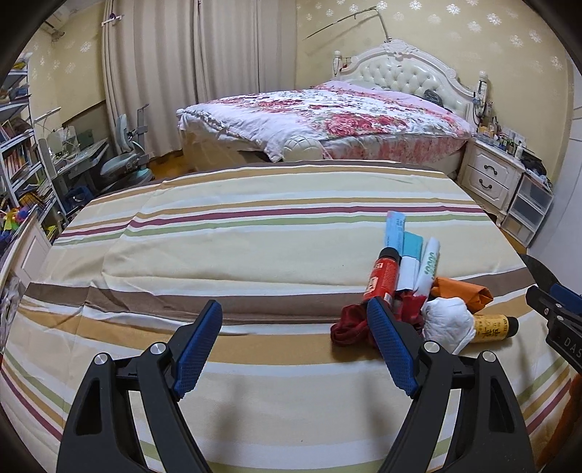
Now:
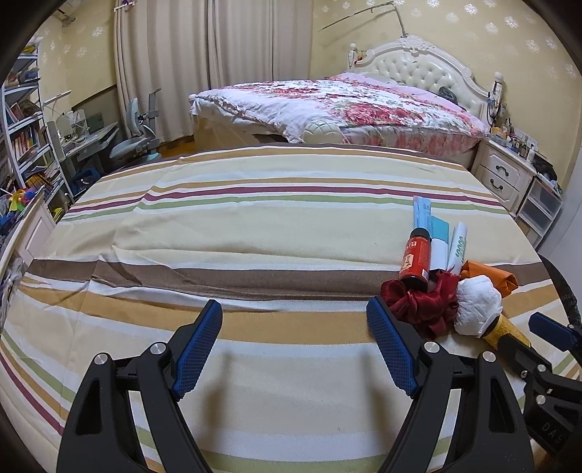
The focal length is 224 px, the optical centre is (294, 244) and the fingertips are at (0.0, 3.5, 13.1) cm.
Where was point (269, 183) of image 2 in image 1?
[244, 207]
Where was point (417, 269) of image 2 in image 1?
[380, 292]
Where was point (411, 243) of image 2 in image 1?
[378, 265]
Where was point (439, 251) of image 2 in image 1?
[408, 269]
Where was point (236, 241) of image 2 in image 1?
[211, 268]
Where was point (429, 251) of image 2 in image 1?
[397, 272]
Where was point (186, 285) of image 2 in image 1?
[167, 311]
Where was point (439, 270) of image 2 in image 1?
[405, 290]
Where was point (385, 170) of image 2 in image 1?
[359, 186]
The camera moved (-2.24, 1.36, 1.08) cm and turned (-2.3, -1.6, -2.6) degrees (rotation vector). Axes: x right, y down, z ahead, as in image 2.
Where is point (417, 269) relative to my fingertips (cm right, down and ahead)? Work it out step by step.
In image 1: (380, 292)
Lens distortion: too large to triangulate
Depth by eye: about 13.7 cm
Right of the camera: about 8.5 cm
Down from the camera: about 1.7 cm
Offset = (right, down, depth) - fingertips = (8.5, 1.7, 13.7) - (0.0, 3.5, 13.1) = (8.5, -1.8, 0.6) cm
Between the fingers? no
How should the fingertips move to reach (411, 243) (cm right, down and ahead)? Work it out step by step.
In image 1: (378, 265)
Lens distortion: too large to triangulate
Depth by eye: about 16.0 cm
Right of the camera: about 9.3 cm
Down from the camera: about 0.0 cm
Offset = (right, down, depth) - fingertips = (9.3, 0.0, 16.0) - (0.0, 3.5, 13.1) = (9.3, -3.5, 2.9) cm
Between the fingers? no
